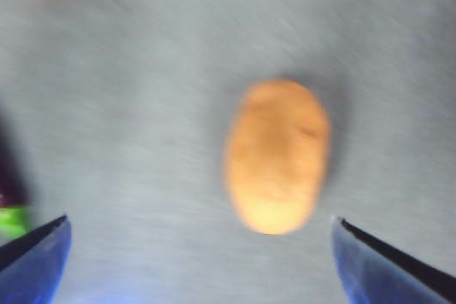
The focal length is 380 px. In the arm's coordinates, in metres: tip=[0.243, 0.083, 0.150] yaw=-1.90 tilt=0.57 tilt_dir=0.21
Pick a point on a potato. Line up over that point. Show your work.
Potato: at (277, 155)
Where the gripper would land: (256, 214)
Error right in the picture ~ 0.013 m
Error up in the picture ~ 0.033 m
Picture right, in the arm's axes = (cos(yaw), sin(yaw)) = (cos(-1.90), sin(-1.90)) = (-0.323, -0.946)
Picture up, in the arm's axes = (-sin(yaw), cos(yaw)) = (0.946, -0.323)
Move = error right * picture right + error up * picture up = 0.013 * (-0.323, -0.946) + 0.033 * (0.946, -0.323) = (0.027, -0.023) m
New position = tip + move = (0.243, 0.083) + (0.027, -0.023) = (0.270, 0.060) m
Length of the move = sqrt(0.027**2 + (-0.023)**2) = 0.035 m
Lined up to begin with (within 0.02 m)? 0.035 >= 0.02, so no
